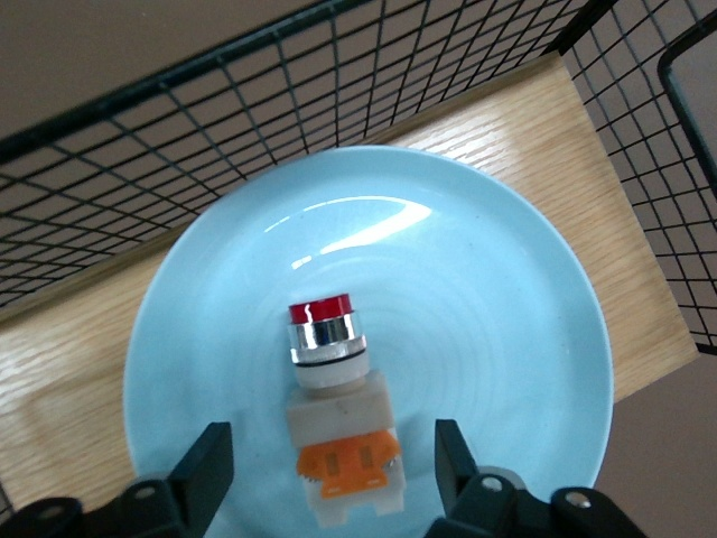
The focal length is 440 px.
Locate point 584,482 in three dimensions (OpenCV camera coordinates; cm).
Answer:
(9.0, 8.5, 17.4)

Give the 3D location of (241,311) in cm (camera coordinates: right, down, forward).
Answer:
(-4.9, 1.5, 17.5)

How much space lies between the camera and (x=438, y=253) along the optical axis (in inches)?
7.32

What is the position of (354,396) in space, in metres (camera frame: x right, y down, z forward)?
(-0.003, 0.044, 0.155)

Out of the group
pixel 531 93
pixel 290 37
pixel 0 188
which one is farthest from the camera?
pixel 531 93

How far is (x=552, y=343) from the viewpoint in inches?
7.34

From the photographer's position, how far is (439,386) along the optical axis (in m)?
0.19

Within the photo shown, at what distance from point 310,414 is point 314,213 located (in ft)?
0.25

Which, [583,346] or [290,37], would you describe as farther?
[583,346]

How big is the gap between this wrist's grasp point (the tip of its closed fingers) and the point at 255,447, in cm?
3.6

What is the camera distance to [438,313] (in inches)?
7.35

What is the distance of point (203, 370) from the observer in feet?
0.57

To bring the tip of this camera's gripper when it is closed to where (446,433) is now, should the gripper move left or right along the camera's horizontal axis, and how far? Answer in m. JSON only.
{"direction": "right", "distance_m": 0.038}

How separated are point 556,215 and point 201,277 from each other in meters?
0.15

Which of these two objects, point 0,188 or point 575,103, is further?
point 575,103

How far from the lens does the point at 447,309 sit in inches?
7.36

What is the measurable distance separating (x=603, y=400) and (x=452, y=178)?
0.11m

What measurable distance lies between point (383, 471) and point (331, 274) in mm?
79

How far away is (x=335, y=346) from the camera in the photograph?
6.30 inches

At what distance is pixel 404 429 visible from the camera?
0.605 feet

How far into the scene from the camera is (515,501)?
108 millimetres

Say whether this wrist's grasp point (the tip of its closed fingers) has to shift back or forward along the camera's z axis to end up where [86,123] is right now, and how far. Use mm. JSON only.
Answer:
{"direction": "back", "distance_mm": 80}

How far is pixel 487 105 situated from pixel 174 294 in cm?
15.4

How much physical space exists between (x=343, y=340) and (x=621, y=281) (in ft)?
0.44

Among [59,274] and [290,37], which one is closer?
[290,37]

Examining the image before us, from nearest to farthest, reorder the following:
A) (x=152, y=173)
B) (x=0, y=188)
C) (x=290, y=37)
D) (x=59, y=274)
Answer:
(x=290, y=37) → (x=0, y=188) → (x=152, y=173) → (x=59, y=274)

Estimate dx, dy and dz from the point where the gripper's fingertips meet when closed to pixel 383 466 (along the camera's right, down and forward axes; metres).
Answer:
(0.018, 0.007, -0.009)
